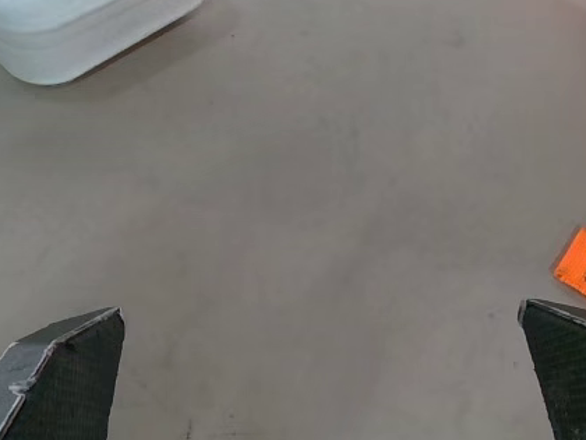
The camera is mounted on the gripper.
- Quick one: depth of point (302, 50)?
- 25.2 cm
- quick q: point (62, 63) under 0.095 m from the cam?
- no
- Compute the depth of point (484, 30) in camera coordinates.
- 28.3 cm
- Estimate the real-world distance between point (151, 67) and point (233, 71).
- 3.4 cm
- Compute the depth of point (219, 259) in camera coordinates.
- 18.4 cm
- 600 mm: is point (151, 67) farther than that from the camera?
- no
